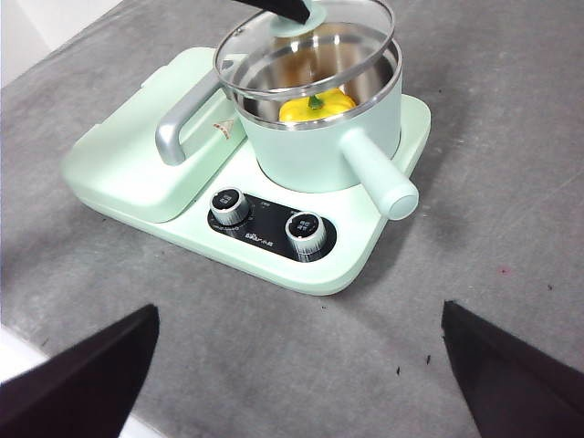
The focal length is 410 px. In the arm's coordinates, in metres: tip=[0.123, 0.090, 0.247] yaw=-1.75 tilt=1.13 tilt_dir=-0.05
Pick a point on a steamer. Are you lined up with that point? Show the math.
Steamer: pixel (315, 146)
Where the gripper would land if lowered straight down: below the image
Error right in the image ≈ -0.014 m
Error up in the image ≈ 0.218 m
Image right, in the arm's axes = (cos(yaw), sin(yaw)) = (cos(-1.75), sin(-1.75)) = (-0.178, -0.984)
Image up, in the arm's axes = (-sin(yaw), cos(yaw)) = (0.984, -0.178)
Move = error right × image right + error up × image up = -0.014 × (-0.178, -0.984) + 0.218 × (0.984, -0.178) = (0.217, -0.025) m
Goal = tip + move = (0.123, 0.090) + (0.217, -0.025) = (0.340, 0.065) m
Length of the move = √(0.217² + (-0.025)²) = 0.218 m
Lined up (within 0.02 m)? 0.218 ≥ 0.02, so no
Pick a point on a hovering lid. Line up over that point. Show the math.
Hovering lid: pixel (306, 46)
Where the gripper would land if lowered straight down: below the image
Error right in the image ≈ -0.008 m
Error up in the image ≈ 0.279 m
Image right, in the arm's axes = (cos(yaw), sin(yaw)) = (cos(-1.75), sin(-1.75)) = (-0.178, -0.984)
Image up, in the arm's axes = (-sin(yaw), cos(yaw)) = (0.984, -0.178)
Move = error right × image right + error up × image up = -0.008 × (-0.178, -0.984) + 0.279 × (0.984, -0.178) = (0.276, -0.042) m
Goal = tip + move = (0.123, 0.090) + (0.276, -0.042) = (0.399, 0.048) m
Length of the move = √(0.276² + (-0.042)²) = 0.279 m
Lined up to begin with (within 0.02 m)? 0.279 ≥ 0.02, so no
